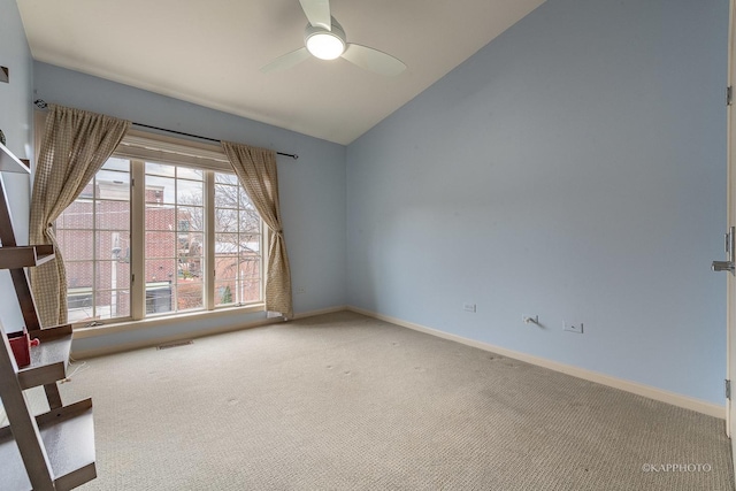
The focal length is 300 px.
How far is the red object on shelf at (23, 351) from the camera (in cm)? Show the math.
Edge pixels: (14, 331), (27, 367)
Physical size ≈ 12.4 cm
Size in pixels = √((27 - 14)² + (367 - 331)²) = 38 px
Distance = focal length × physical size / size in pixels = 300 × 12.4 / 38 = 97.9 cm
